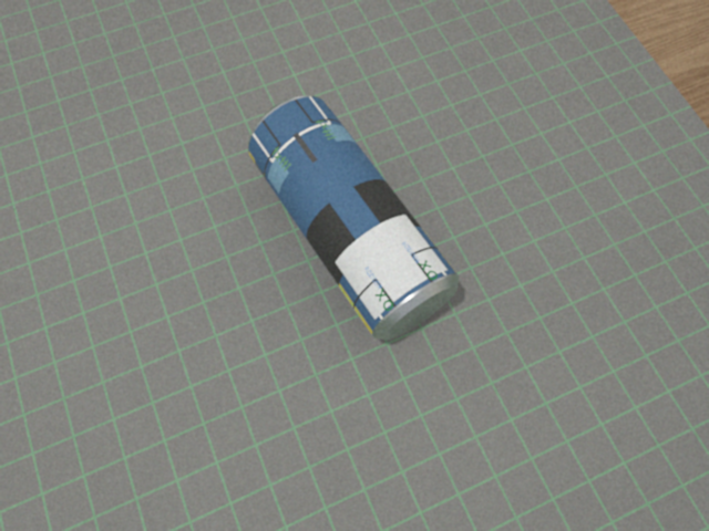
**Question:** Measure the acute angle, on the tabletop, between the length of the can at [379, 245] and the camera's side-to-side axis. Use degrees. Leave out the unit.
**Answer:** 57

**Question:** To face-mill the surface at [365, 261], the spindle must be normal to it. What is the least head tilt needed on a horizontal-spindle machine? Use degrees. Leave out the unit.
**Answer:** 59

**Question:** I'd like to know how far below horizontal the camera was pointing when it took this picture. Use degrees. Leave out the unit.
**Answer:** 68

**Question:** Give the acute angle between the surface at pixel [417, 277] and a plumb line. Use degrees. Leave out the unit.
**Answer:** 86

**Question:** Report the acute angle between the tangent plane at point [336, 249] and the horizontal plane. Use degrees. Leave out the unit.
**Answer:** 51

